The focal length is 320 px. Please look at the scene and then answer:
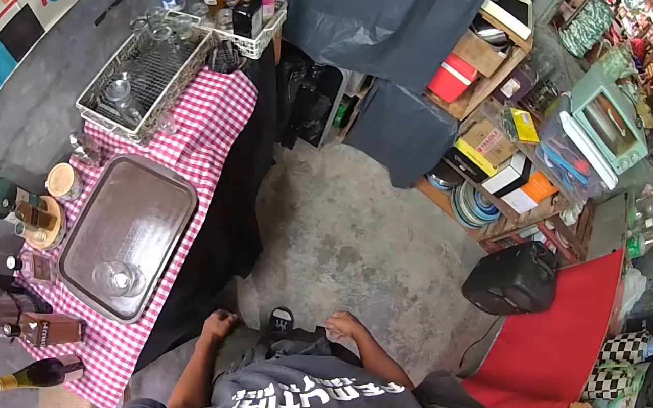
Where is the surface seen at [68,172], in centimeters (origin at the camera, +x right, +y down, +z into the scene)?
(-67.7, -6.6, 62.5)

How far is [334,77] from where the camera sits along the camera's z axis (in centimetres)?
113.4

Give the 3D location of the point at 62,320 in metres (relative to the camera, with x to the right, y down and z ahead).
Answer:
(-0.560, 0.285, 0.480)

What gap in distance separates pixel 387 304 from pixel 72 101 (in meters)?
1.51

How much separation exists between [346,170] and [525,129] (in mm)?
905

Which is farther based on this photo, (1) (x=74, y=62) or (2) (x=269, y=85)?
(2) (x=269, y=85)

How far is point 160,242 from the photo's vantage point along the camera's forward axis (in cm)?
71.1

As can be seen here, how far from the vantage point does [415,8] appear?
0.76 metres

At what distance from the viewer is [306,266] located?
4.737ft

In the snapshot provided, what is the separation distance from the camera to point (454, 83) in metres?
1.03

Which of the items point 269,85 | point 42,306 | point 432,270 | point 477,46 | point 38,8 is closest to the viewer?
point 38,8

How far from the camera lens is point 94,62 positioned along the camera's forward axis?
2.121ft

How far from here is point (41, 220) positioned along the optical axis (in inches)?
21.49

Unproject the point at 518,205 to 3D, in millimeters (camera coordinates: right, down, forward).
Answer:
(906, 35, 1278)

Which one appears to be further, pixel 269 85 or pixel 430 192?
pixel 430 192

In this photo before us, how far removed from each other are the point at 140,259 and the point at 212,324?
24.9cm

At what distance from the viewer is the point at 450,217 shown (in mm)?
1664

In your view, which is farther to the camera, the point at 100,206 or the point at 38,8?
the point at 100,206

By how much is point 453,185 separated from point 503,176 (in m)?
0.41

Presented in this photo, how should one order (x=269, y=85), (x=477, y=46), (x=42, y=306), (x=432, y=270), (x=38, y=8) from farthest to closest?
(x=432, y=270) → (x=269, y=85) → (x=477, y=46) → (x=42, y=306) → (x=38, y=8)

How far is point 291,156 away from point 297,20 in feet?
2.35

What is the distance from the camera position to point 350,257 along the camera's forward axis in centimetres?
150.6

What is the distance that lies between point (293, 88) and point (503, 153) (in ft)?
2.92
